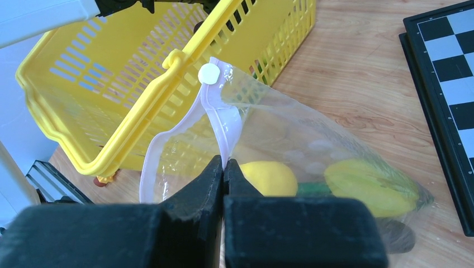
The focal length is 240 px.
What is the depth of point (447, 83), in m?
0.319
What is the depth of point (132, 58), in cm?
50.6
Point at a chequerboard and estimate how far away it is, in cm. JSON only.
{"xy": [447, 67], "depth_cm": 32.6}
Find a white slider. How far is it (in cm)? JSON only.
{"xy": [209, 73], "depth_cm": 15.5}
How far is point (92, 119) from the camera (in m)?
0.378
